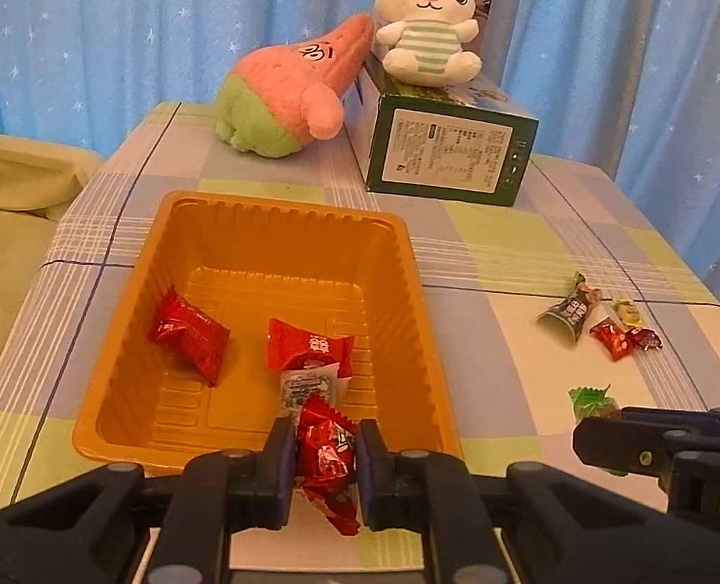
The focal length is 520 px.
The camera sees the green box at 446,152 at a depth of 61.1 centimeters.
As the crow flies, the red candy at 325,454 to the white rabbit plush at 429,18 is 55.9 centimeters.
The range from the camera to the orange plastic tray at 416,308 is 37.7 centimeters.
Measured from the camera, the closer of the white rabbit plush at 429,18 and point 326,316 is point 326,316.
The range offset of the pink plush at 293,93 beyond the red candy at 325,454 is 46.6 centimeters.
